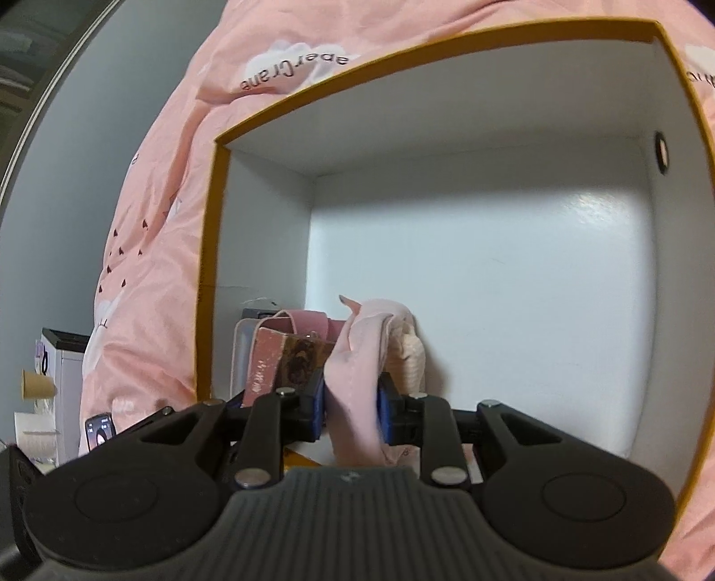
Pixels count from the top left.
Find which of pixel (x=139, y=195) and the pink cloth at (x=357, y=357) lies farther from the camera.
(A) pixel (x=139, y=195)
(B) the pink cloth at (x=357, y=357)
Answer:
A
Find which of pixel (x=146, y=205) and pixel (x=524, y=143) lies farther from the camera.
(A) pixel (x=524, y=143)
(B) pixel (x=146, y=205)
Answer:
B
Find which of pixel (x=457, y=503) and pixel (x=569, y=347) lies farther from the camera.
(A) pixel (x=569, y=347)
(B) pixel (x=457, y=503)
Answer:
A
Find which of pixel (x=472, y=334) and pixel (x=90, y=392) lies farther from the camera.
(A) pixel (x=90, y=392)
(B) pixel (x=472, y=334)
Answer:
A
